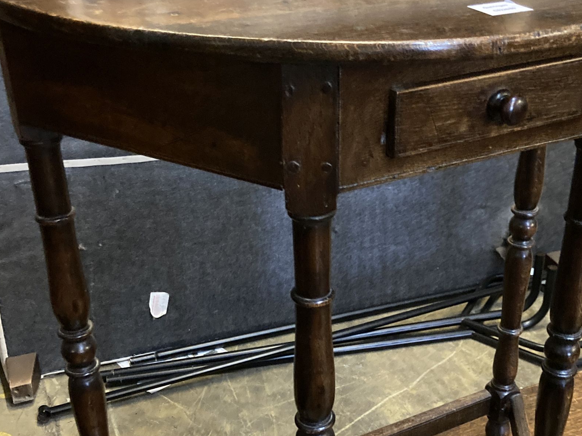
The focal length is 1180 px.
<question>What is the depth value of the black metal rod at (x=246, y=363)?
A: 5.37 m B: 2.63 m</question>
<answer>B: 2.63 m</answer>
